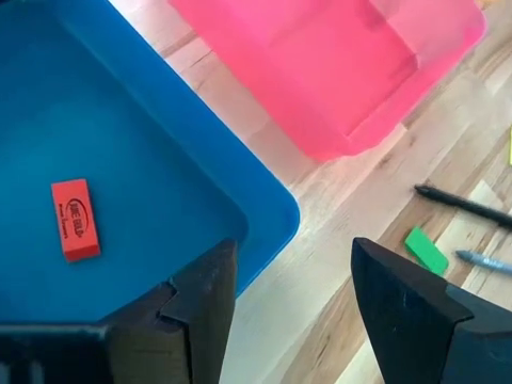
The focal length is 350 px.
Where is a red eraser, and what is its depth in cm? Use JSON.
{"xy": [75, 218], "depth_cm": 21.8}
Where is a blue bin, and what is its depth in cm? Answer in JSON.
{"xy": [54, 139], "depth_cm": 23.1}
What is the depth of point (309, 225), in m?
0.277
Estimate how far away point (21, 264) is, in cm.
21.3
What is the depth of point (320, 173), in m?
0.288
